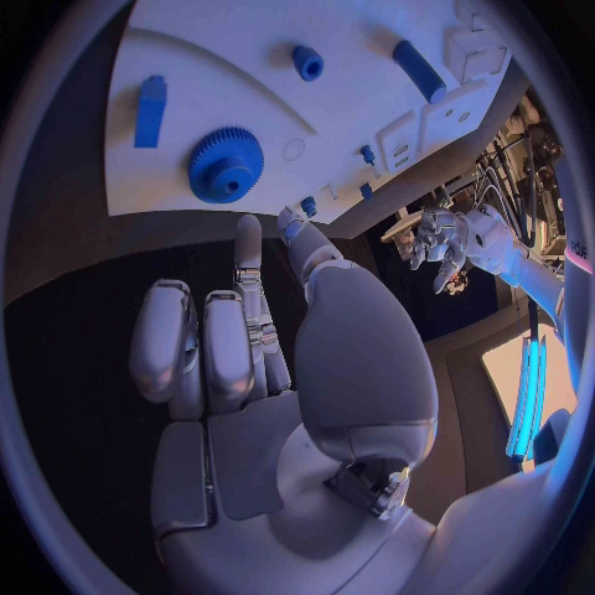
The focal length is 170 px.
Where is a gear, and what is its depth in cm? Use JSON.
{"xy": [224, 165], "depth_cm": 9.7}
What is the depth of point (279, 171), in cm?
15.5
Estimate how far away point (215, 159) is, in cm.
9.3
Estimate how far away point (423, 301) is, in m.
2.384
